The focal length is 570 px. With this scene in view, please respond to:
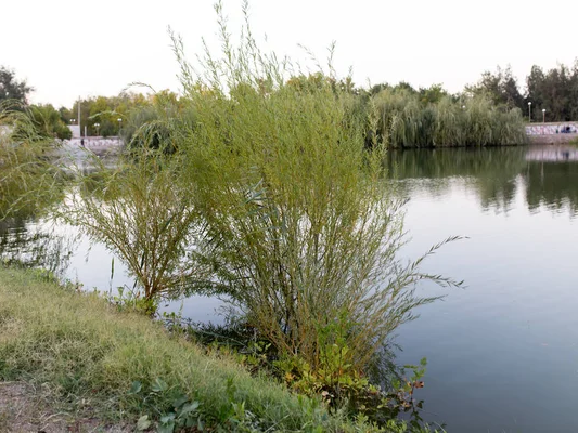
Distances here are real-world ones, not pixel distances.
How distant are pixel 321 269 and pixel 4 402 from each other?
108 inches

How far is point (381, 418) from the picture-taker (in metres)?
4.82

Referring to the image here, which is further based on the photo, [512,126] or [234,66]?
[512,126]

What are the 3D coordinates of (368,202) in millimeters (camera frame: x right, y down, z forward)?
(747, -128, 5377)

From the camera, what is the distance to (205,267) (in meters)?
7.03

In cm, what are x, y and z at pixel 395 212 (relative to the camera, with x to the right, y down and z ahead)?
(112, -4, 600)

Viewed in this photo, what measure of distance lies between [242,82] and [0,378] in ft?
10.5

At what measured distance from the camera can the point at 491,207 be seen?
16.6m

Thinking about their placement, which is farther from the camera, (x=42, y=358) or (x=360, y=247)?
(x=360, y=247)

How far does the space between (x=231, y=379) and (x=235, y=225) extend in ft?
7.43

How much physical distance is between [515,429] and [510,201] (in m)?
13.7

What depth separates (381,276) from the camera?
5874 mm

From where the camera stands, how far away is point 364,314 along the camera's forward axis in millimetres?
5498

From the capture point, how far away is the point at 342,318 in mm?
4833

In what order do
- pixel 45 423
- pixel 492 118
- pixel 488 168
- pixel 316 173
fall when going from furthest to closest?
pixel 492 118 → pixel 488 168 → pixel 316 173 → pixel 45 423

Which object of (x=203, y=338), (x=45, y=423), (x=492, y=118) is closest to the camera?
(x=45, y=423)

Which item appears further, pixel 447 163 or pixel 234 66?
pixel 447 163

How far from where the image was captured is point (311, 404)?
359 cm

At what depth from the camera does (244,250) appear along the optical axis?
558cm

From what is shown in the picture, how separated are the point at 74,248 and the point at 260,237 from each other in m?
7.46

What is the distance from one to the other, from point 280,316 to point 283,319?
178mm

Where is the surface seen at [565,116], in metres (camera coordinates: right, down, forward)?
(33.80, -12.26, 69.72)

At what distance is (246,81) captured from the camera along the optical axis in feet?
17.6
